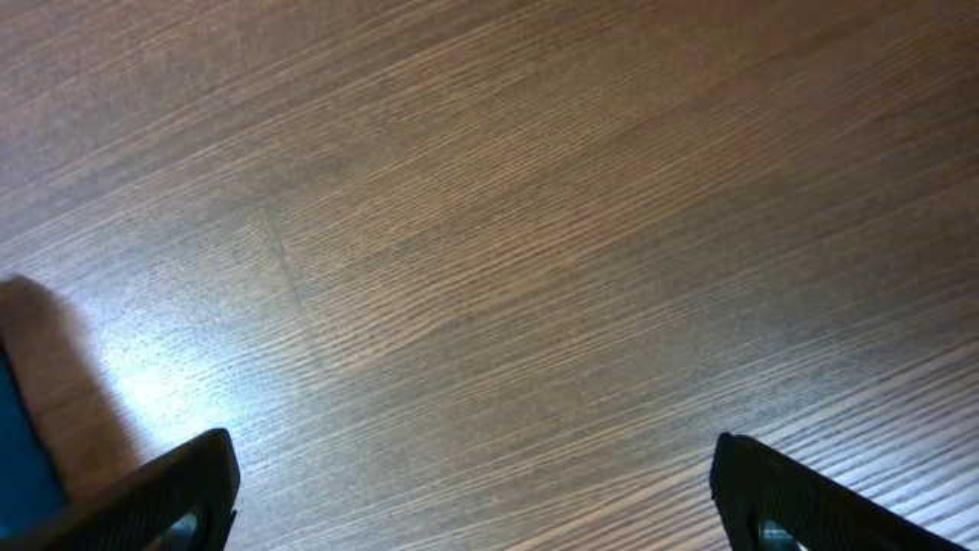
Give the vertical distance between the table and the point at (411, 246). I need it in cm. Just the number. 0.0
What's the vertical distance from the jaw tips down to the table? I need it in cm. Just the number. 16.7
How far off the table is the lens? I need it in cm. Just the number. 26.2
